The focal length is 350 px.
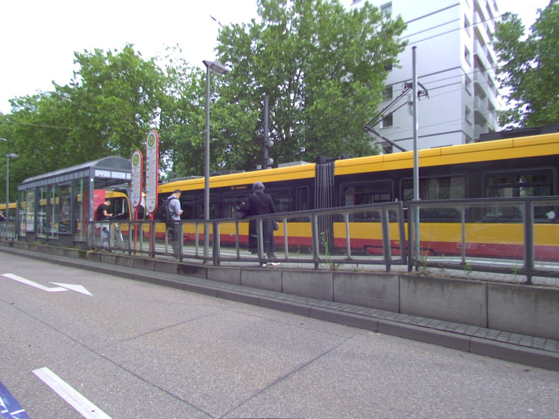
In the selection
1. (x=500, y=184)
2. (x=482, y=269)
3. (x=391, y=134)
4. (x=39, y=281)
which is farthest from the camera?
(x=391, y=134)

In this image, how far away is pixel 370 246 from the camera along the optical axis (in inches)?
441

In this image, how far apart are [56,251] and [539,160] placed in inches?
599

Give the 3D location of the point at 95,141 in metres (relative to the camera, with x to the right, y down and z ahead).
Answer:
(-17.86, -6.42, 33.20)

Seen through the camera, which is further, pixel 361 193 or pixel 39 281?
pixel 361 193

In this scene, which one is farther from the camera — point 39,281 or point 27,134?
point 27,134

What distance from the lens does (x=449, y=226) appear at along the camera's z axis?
9.73m

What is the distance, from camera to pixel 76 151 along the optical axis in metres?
39.2

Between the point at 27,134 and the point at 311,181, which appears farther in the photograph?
the point at 27,134

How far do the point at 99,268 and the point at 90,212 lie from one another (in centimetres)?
289

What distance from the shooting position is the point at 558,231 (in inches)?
328

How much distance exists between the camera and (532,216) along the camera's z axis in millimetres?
3888

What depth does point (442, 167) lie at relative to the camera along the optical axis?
392 inches

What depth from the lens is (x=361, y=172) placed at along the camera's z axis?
11481mm

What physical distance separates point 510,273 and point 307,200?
884 cm

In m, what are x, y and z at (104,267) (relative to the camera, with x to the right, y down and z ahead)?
(-4.82, 1.55, 9.41)

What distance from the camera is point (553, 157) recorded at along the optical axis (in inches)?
331

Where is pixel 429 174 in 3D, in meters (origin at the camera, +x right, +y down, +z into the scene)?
(4.27, -0.98, 10.14)

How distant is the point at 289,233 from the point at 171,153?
38.1 metres

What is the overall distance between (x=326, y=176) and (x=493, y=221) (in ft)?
17.1

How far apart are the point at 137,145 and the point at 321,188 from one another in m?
30.0

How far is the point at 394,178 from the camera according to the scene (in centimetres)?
1071

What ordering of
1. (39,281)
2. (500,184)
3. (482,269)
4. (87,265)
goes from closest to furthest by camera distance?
(482,269) < (39,281) < (87,265) < (500,184)
